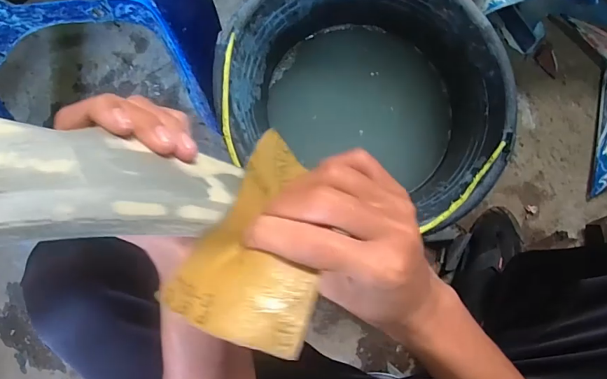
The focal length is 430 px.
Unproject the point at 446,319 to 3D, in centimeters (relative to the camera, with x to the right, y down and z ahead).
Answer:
(9.6, 8.0, 26.2)

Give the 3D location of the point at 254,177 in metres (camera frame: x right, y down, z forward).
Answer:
(-0.029, -0.007, 0.250)

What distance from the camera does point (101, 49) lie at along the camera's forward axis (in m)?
0.733

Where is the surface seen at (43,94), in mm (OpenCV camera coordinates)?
(-501, -212, 737)

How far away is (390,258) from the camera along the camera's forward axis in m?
0.212

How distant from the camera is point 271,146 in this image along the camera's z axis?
0.271 metres

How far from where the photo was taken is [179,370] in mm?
251

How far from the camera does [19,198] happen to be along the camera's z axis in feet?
0.425

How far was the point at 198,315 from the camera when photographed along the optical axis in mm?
191

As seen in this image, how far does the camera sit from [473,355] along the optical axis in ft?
0.863

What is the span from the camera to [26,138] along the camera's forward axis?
151 millimetres

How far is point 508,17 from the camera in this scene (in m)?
0.650
